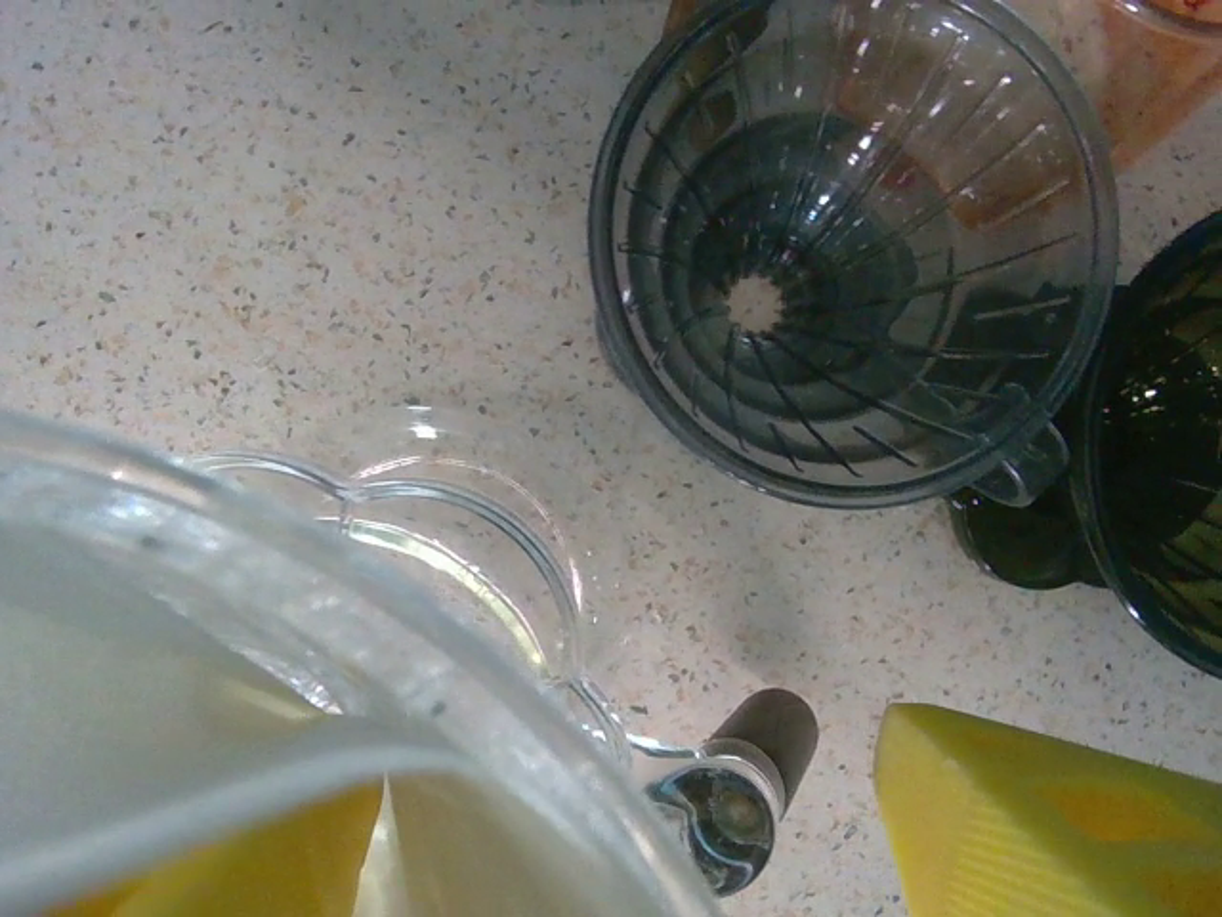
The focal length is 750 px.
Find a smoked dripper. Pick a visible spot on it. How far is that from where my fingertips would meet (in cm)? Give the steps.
Where the fingertips would meet: pixel (624, 744), depth ≈ 9.3 cm
Smoked dripper: pixel (850, 249), depth ≈ 19.8 cm
Ahead = object depth - fingertip depth = 19.8 - 9.3 = 10.5 cm
Right of the fingertips ≈ 6.1 cm
Down from the fingertips ≈ -9.2 cm
Straight-line distance = sqrt(ahead^2 + right^2 + down^2) = sqrt(10.5^2 + 6.1^2 + (-9.2)^2) = 15.2 cm
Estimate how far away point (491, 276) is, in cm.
22.0
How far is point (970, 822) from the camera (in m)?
0.070
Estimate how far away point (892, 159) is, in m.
0.173
